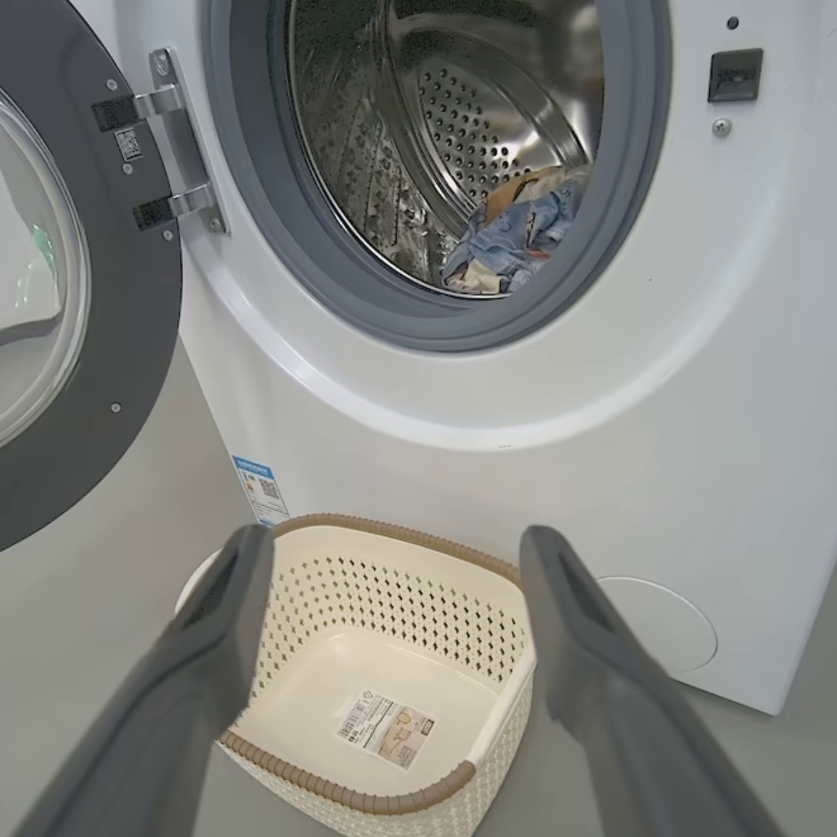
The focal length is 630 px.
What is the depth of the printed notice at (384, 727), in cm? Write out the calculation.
Physical size ≈ 7.1 cm
Edge pixels: (348, 710), (423, 745)
Apparent size = √((423 - 348)² + (745 - 710)²) = 83 px
Distance from the camera = focal length × physical size / apparent size = 630 × 7.1 / 83 = 53.9 cm
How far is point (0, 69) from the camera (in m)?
0.365
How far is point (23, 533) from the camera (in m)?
0.476
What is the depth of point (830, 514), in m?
0.338
